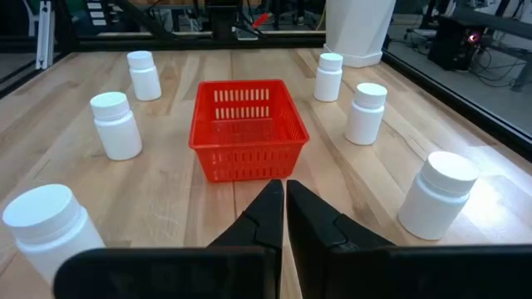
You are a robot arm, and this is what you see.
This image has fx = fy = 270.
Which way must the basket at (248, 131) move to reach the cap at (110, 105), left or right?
left
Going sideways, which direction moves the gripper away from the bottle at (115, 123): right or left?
right
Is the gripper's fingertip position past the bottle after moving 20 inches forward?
Yes.
